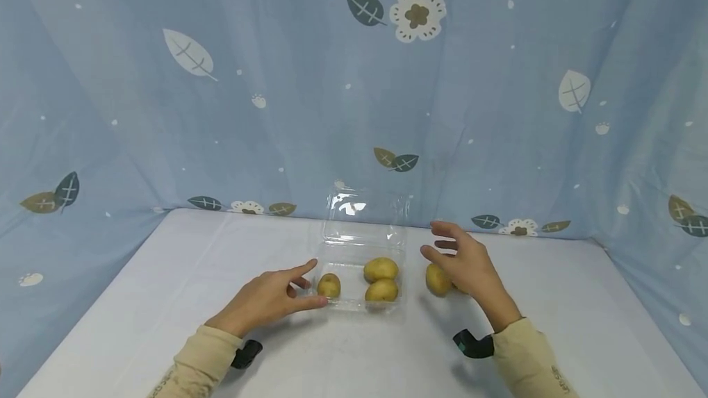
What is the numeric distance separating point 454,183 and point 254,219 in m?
0.44

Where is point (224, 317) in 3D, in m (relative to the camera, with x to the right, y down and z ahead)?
(-0.168, 0.172, 0.450)

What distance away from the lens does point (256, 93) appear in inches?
21.06

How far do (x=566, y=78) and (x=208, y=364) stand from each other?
671mm

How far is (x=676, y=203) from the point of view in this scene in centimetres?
52.5

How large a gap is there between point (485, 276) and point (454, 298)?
18.6 centimetres

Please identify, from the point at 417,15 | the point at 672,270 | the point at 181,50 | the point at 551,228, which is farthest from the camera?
the point at 551,228

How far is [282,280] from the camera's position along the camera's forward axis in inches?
20.35

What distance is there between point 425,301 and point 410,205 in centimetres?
21.8

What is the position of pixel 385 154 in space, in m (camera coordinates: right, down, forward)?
(0.062, -0.096, 0.618)

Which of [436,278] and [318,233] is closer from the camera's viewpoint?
[436,278]

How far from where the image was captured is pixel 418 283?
24.21 inches

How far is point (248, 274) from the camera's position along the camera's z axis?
24.84 inches

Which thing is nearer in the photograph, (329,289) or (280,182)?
(329,289)

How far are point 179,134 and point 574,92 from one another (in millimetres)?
688

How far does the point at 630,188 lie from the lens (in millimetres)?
607

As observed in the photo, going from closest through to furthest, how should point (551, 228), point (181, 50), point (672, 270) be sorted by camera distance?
point (181, 50), point (672, 270), point (551, 228)

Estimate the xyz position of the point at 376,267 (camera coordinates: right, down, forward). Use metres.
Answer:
(0.044, 0.142, 0.610)

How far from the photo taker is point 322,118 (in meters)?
0.57

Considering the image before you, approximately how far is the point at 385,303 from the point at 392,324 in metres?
0.05

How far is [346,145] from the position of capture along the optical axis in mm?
608

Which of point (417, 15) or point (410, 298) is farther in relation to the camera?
point (410, 298)

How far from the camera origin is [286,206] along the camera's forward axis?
28.50 inches
